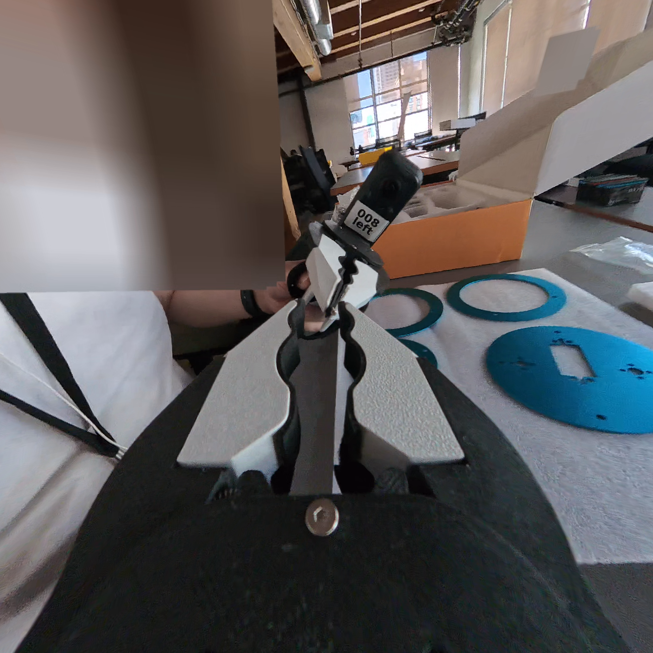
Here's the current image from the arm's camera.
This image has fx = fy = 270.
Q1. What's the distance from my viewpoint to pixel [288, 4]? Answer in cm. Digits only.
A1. 405.3

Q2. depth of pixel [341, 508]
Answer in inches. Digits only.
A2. 2.0

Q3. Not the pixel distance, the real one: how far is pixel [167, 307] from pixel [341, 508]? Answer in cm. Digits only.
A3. 45.0

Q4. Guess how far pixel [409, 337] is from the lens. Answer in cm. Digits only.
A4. 29.7

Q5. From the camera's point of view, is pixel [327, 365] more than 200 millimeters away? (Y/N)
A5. Y

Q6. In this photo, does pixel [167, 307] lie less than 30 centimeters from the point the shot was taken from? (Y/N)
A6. N

